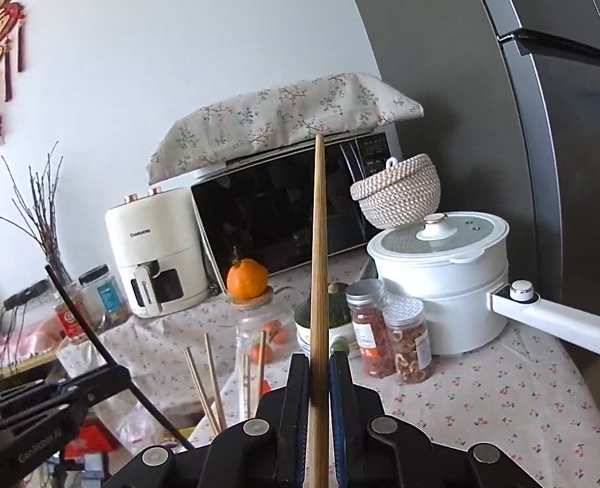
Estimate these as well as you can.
**Question:** Find the real distance, not the image one, between the spot at (544,434) and the spot at (292,122). I need it in centimeters. A rough figure will do. Reply in plain English.
**Answer:** The segment joining the spot at (544,434) and the spot at (292,122) has a length of 68 centimeters.

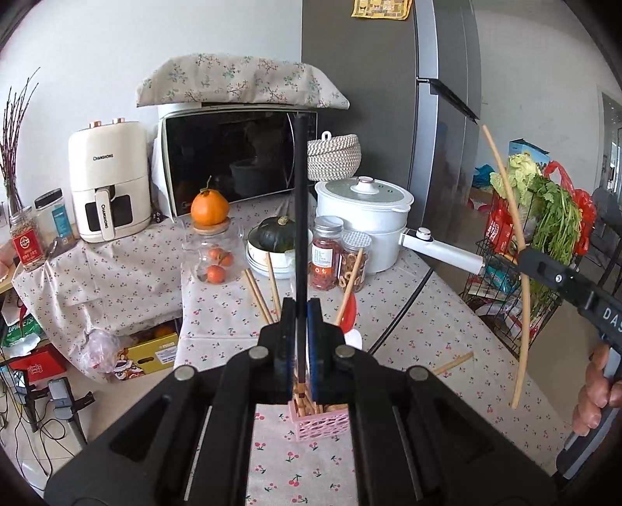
**Question:** Find the real distance, not the image one, between the spot at (464,206) and the spot at (255,195). I need it in centimeters. A rough figure will do. Reply in plain English.
**Answer:** The segment joining the spot at (464,206) and the spot at (255,195) has a length of 120 centimeters.

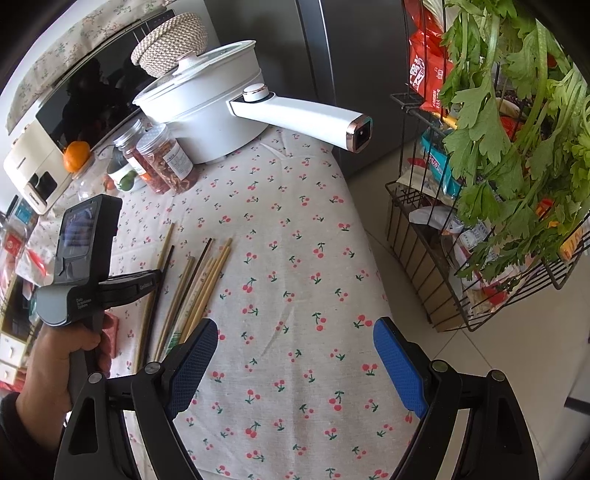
**Question:** Find the real distance, not the image one, between the spot at (476,347) and the spot at (317,84). I need it in centimeters. A rough figure will do. Reply in plain English.
**Answer:** The segment joining the spot at (476,347) and the spot at (317,84) has a length of 74 centimeters.

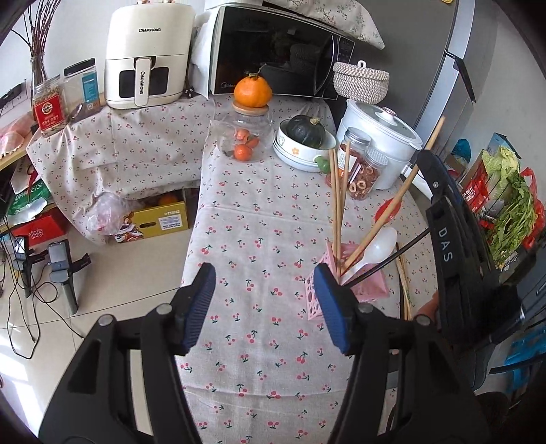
**Question:** Find the real distance, not the image one, between the spot at (179,212) and the spot at (191,360). I need it in centimeters. A rough figure will do. Reply in plain English.
**Answer:** The segment joining the spot at (179,212) and the spot at (191,360) has a length of 48 centimeters.

